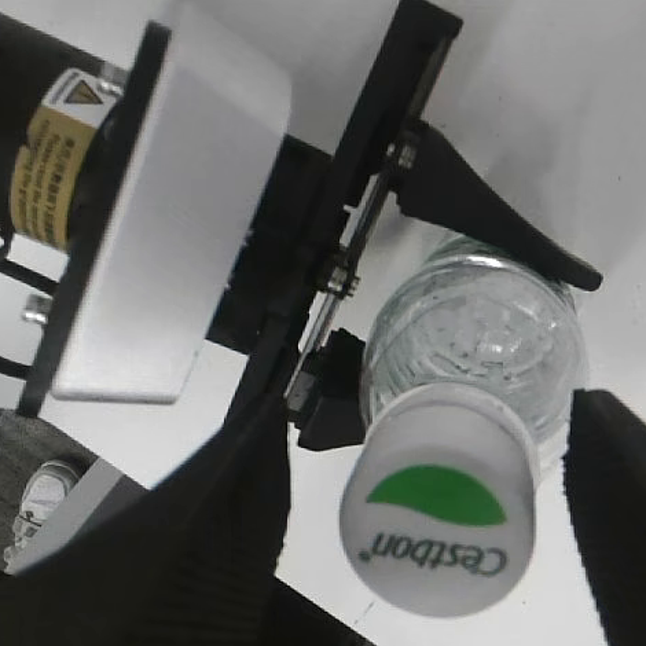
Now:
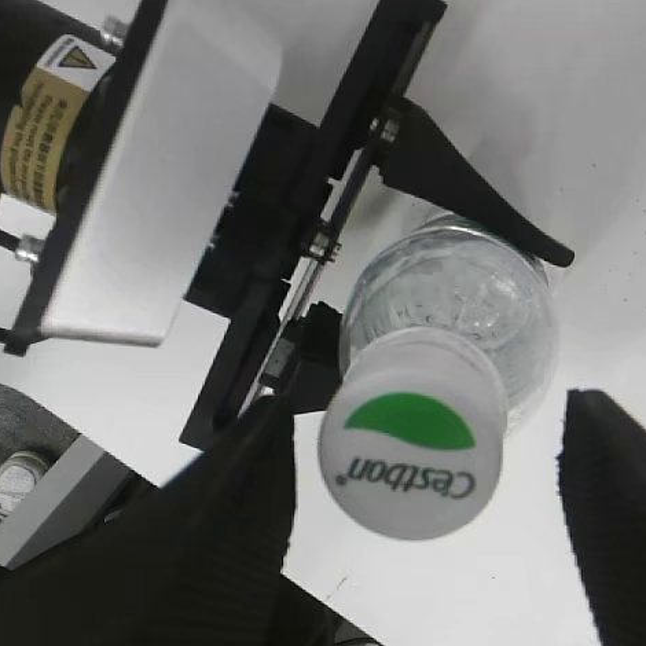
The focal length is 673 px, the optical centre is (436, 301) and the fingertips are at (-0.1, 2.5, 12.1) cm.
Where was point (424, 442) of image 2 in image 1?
[450, 517]
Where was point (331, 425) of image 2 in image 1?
[353, 499]
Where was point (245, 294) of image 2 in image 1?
[263, 333]
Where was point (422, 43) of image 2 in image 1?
[439, 60]
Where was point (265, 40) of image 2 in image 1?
[272, 75]
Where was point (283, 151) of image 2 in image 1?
[297, 185]
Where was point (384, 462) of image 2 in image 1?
[409, 538]
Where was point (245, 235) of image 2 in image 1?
[261, 273]
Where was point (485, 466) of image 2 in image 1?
[517, 541]
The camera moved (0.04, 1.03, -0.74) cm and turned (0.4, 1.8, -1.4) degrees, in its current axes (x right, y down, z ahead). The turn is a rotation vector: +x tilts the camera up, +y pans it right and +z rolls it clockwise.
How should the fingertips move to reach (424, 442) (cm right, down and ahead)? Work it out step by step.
Match in image 1: (450, 517)
Lens distortion: small
Corrected for the turn = (450, 517) rotated by (-0.4, -1.8, 1.4) degrees = (424, 522)
Parallax in y = 522 - 442 = 80 px
Pixels from centre = 522 - 301 = 221 px
Depth = (focal length * move down - pixels from centre * move ahead) / parallax = (673 * 1.03 - 221 * (-0.74)) / 80 = (693.19 - (-163.54)) / 80 = 856.73 / 80 = 10.7 cm
Right of the camera = (x - centre x) * depth / focal length = (424 - 436) * 10.7 / 673 = -0.2 cm
Down from the camera = (y - centre y) * depth / focal length = (442 - 301) * 10.7 / 673 = 2.2 cm
Offset = (right, down, depth) - fingertips = (-0.2, 2.2, 10.7) - (-0.1, 2.5, 12.1) = (-0.1, -0.3, -1.4) cm
Between the fingers? yes
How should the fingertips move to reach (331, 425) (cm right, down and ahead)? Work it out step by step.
Match in image 1: (353, 499)
Lens distortion: small
Corrected for the turn = (353, 499) rotated by (-0.4, -1.8, 1.4) degrees = (326, 503)
Parallax in y = 503 - 425 = 78 px
Pixels from centre = 503 - 301 = 202 px
Depth = (focal length * move down - pixels from centre * move ahead) / parallax = (673 * 1.03 - 202 * (-0.74)) / 78 = (693.19 - (-149.48)) / 78 = 842.67 / 78 = 10.8 cm
Right of the camera = (x - centre x) * depth / focal length = (331 - 436) * 10.8 / 673 = -1.7 cm
Down from the camera = (y - centre y) * depth / focal length = (425 - 301) * 10.8 / 673 = 2.0 cm
Offset = (right, down, depth) - fingertips = (-1.7, 2.0, 10.8) - (-0.1, 2.5, 12.1) = (-1.6, -0.5, -1.3) cm
Between the fingers? maybe
